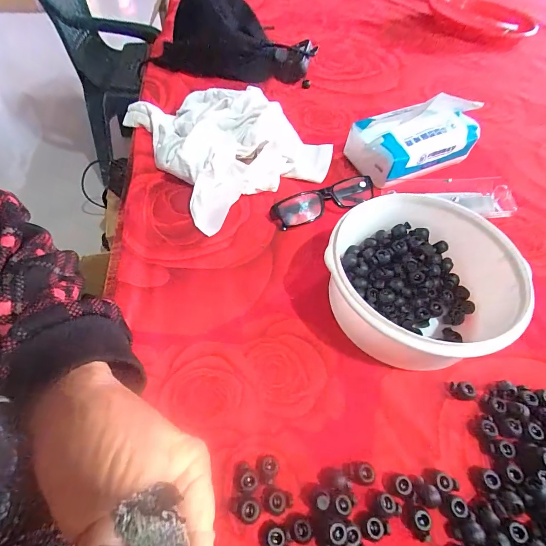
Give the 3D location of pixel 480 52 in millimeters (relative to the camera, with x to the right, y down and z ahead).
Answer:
(480, -510, 772)

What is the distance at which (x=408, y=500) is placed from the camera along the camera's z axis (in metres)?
0.238

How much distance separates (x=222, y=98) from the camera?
485 mm

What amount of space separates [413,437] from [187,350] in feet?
0.663

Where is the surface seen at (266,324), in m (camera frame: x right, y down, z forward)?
(-0.007, 0.050, 0.323)

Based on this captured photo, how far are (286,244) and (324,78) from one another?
0.399 meters

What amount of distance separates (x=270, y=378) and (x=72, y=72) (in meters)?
1.987

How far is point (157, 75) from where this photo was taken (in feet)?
1.964

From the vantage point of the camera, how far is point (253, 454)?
256mm

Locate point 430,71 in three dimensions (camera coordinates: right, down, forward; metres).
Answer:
(0.308, -0.394, 0.652)

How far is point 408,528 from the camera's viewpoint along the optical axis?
0.231 meters

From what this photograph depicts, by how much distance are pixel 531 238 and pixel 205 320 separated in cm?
40.0

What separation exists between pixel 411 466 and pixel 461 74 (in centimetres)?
74.9

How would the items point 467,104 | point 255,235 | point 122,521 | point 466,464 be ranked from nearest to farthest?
point 122,521, point 466,464, point 255,235, point 467,104

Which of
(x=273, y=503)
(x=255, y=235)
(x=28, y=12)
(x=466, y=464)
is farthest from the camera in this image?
(x=28, y=12)

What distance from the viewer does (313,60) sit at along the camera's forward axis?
59.9 centimetres

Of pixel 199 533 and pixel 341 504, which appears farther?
pixel 341 504

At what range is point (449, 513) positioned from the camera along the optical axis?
9.25 inches

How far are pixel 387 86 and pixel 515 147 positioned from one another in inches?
9.67

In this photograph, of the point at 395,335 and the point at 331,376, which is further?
the point at 331,376

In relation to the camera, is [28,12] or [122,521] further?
[28,12]

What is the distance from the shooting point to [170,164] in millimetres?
418

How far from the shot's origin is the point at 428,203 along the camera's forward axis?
32.9 cm
